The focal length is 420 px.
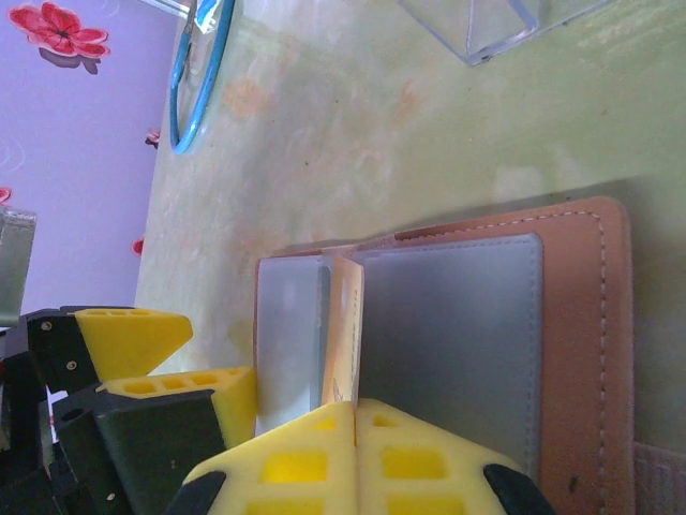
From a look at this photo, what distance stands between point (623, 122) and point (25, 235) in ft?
0.60

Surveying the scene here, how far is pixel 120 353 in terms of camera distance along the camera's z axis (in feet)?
0.79

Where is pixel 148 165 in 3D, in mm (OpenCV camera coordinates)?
(-311, -146, 654)

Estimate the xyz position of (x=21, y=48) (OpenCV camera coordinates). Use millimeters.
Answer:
(-448, -289, 571)

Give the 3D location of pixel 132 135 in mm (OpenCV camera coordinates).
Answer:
(-332, -190, 643)

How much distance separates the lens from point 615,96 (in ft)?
0.26

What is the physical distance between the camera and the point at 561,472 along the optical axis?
74 millimetres

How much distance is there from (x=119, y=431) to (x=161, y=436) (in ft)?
0.04

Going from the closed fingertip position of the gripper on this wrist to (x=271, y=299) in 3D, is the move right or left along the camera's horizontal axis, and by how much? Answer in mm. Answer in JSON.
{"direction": "left", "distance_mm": 32}

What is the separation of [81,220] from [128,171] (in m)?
0.10

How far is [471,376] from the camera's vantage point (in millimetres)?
91

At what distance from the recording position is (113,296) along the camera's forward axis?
61.8 cm

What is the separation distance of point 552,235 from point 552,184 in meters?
0.01

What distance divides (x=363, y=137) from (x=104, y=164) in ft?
1.98

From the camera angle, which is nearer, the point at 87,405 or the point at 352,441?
the point at 352,441

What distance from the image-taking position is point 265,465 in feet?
0.23

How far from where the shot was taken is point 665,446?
2.60 inches

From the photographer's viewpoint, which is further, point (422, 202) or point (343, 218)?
point (343, 218)

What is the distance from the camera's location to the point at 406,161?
0.13 meters

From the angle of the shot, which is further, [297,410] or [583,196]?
[297,410]

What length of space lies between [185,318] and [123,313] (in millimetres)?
35

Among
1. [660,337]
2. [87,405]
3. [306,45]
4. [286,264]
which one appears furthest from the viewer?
[306,45]

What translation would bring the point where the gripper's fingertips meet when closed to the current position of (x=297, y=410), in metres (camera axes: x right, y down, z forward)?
(-0.019, 0.017, 0.053)

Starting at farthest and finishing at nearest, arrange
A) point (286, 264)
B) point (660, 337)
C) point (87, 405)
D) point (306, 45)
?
1. point (306, 45)
2. point (286, 264)
3. point (87, 405)
4. point (660, 337)

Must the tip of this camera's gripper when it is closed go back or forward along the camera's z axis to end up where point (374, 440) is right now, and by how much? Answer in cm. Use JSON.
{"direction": "back", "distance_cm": 2.1}

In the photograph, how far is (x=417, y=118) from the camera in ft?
0.42

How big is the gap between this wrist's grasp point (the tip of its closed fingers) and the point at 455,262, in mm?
43
